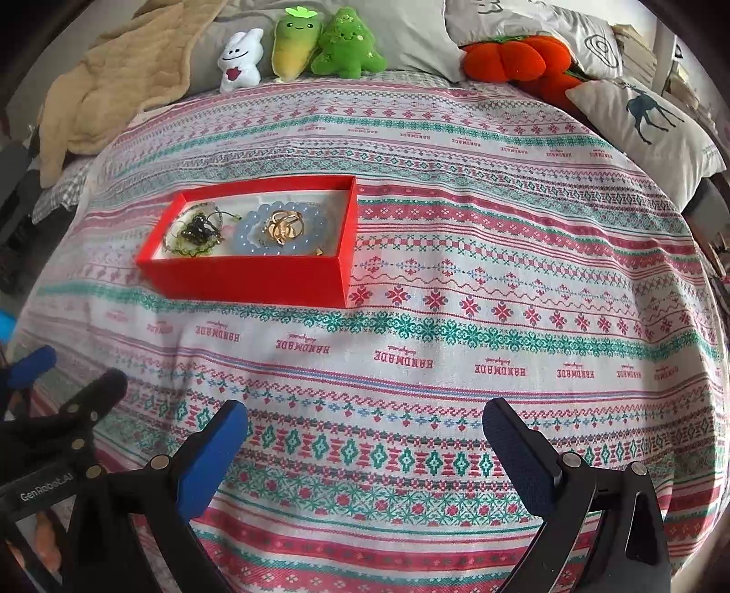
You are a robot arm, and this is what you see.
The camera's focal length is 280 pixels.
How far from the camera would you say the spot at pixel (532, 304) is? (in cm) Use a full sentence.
Relative to the camera, the spot at pixel (532, 304) sits at a depth of 20.8 cm.
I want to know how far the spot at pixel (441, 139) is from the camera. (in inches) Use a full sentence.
The z-distance from the camera to the spot at pixel (441, 139) is 12.5 in.
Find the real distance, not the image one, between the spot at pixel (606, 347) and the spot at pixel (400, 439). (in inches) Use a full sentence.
A straight line from the spot at pixel (606, 347) to the spot at pixel (400, 439) would be 7.8 in long.
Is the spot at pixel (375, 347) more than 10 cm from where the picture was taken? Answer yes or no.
yes
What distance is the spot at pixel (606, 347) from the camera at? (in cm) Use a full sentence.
Along the camera's viewing axis, the spot at pixel (606, 347) is 18.2 cm out.
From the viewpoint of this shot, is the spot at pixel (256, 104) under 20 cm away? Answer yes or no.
no
